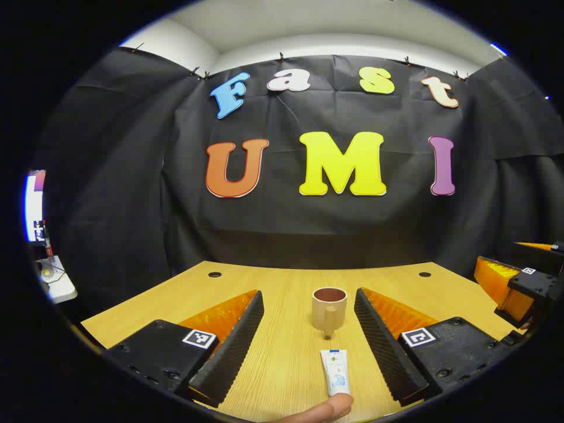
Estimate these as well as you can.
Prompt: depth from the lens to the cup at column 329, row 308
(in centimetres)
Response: ~29 cm

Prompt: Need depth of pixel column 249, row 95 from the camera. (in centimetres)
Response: ~75 cm

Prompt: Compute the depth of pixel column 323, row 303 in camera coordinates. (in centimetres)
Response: ~31 cm

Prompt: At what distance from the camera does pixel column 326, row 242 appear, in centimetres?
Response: ~68 cm

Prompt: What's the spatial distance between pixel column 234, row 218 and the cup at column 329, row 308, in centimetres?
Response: ~55 cm

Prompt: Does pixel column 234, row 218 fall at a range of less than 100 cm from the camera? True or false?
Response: True

